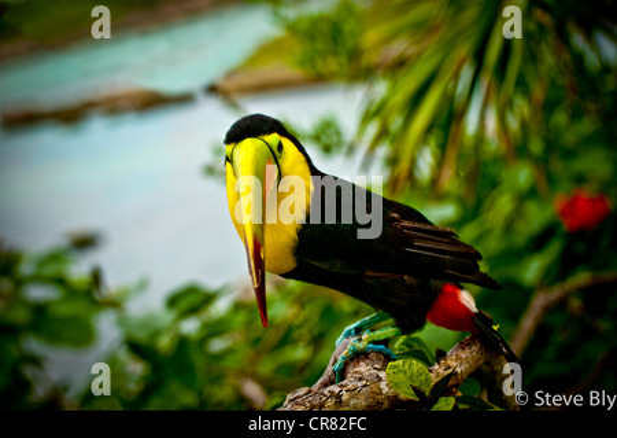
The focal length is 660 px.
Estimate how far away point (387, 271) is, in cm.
54.7
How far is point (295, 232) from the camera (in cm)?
51.4
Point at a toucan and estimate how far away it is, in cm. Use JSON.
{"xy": [337, 243], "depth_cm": 53.5}
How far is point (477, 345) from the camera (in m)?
0.59
